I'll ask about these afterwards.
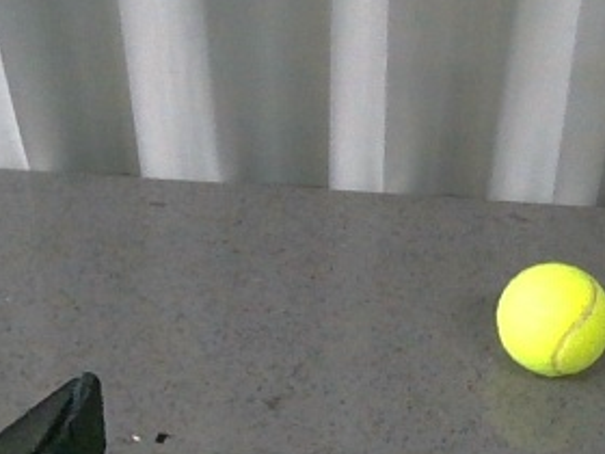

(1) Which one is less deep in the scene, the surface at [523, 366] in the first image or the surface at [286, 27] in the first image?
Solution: the surface at [523, 366] in the first image
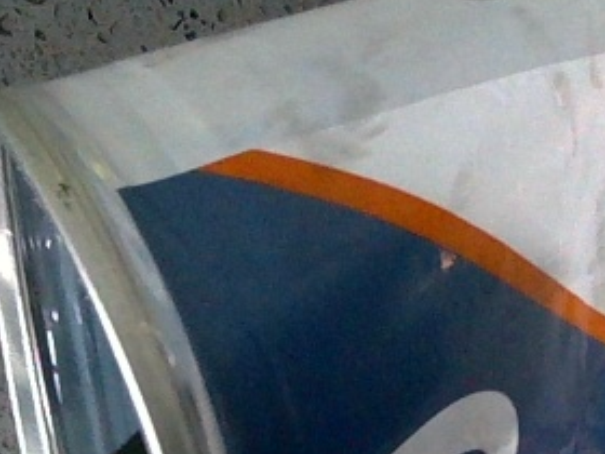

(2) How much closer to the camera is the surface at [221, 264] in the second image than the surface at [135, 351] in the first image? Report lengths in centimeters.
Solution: 44.5 cm
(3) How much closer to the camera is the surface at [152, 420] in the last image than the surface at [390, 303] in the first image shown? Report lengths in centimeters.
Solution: 49.0 cm
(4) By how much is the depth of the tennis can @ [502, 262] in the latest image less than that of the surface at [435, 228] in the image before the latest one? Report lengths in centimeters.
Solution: 55.6 cm
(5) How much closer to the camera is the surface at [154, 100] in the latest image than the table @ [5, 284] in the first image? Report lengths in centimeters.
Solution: 50.2 cm
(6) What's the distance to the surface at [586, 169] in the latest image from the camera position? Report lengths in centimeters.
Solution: approx. 10.4 cm
